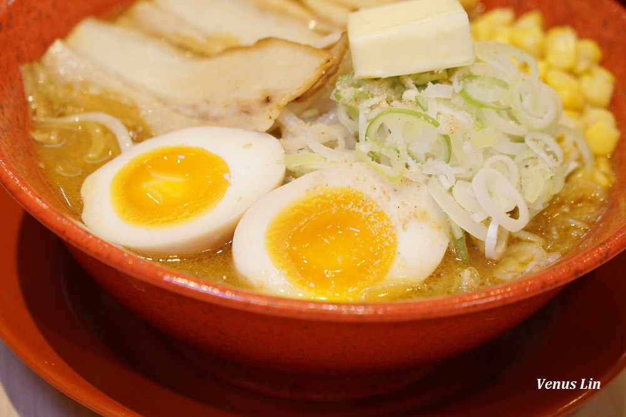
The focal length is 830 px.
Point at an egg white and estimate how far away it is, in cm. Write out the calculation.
Position in the image: (360, 177)
Endpoints: (234, 239), (441, 217)
Apparent size = sqrt((441 - 234)^2 + (239 - 217)^2) = 208 px
Real size ≈ 5.0 cm
Depth = focal length * real size / apparent size = 830 * 5.0 / 208 = 20.0 cm
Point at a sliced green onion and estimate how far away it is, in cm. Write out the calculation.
Position in the image: (411, 134)
Endpoints: (373, 119), (451, 149)
Apparent size = sqrt((451 - 373)^2 + (149 - 119)^2) = 84 px
Real size ≈ 2.1 cm
Depth = focal length * real size / apparent size = 830 * 2.1 / 84 = 20.8 cm
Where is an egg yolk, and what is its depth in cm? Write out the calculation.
Position in the image: (332, 242)
Endpoints: (265, 236), (395, 247)
Apparent size = sqrt((395 - 265)^2 + (247 - 236)^2) = 130 px
Real size ≈ 3.1 cm
Depth = focal length * real size / apparent size = 830 * 3.1 / 130 = 19.8 cm
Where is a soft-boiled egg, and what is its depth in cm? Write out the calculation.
Position in the image: (339, 236)
Endpoints: (232, 247), (444, 224)
Apparent size = sqrt((444 - 232)^2 + (247 - 224)^2) = 213 px
Real size ≈ 5.1 cm
Depth = focal length * real size / apparent size = 830 * 5.1 / 213 = 19.9 cm
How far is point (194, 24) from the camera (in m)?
0.270
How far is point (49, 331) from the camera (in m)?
0.197
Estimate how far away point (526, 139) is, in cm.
21.9
